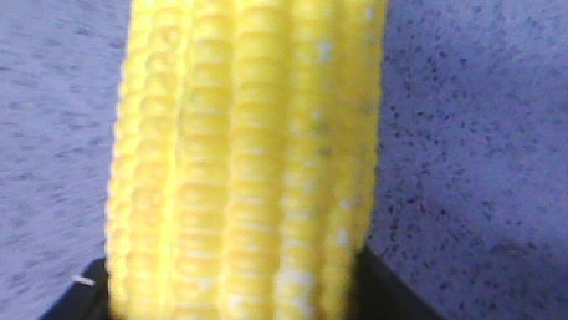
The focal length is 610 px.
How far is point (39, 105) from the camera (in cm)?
22.2
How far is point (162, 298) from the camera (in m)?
0.090
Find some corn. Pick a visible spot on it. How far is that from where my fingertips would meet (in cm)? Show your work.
Where the fingertips would meet: at (238, 301), depth ≈ 11.7 cm
Corn: at (244, 169), depth ≈ 8.7 cm
Forward = object depth - fingertip depth = 8.7 - 11.7 = -3.0 cm
Right of the fingertips ≈ 0.0 cm
Down from the fingertips ≈ -2.7 cm
Total distance = √(forward² + right² + down²) = √((-3.0)² + 0.0² + (-2.7)²) = 4.0 cm
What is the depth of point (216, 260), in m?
0.087
